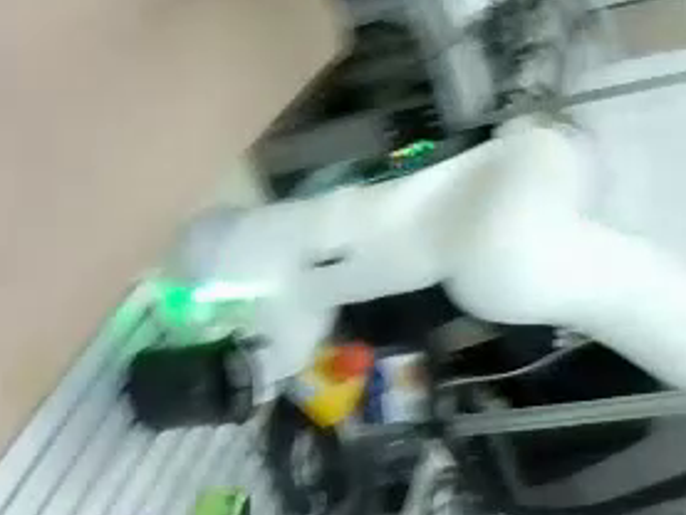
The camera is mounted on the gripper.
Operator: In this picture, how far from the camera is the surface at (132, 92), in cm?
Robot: Roughly 66.4 centimeters
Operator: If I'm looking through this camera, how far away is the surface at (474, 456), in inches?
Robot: Roughly 47.0 inches
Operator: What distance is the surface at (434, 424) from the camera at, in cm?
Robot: Roughly 114.1 centimeters
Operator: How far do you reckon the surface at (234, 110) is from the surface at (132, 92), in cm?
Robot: Roughly 14.1 centimeters
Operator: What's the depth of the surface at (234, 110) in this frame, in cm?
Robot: Roughly 78.9 centimeters
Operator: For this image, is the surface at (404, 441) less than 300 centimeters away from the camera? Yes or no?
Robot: Yes
